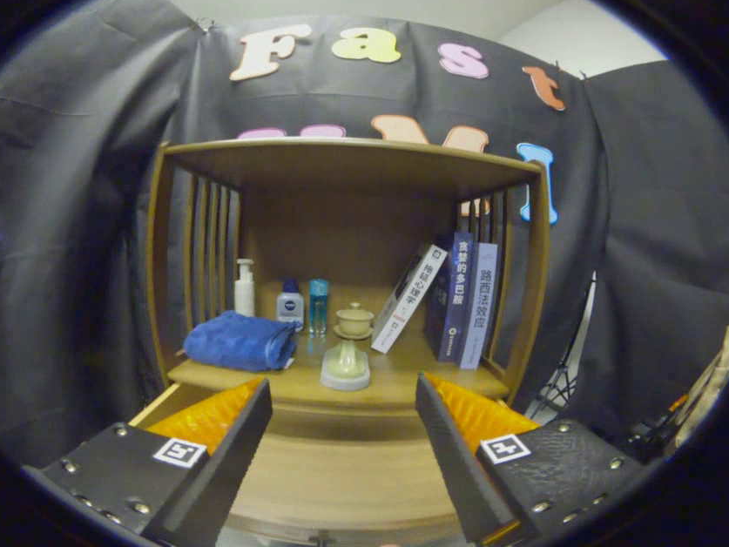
Tell me the distance between pixel (x=244, y=320) and pixel (x=558, y=389). Report lengths in cm.
Answer:
Approx. 134 cm
Which is closest to the camera between pixel (x=244, y=320) and pixel (x=192, y=166)?
Answer:
Pixel (x=192, y=166)
Report the depth value at pixel (x=354, y=348). Report lengths in cm.
Answer:
Approx. 43 cm
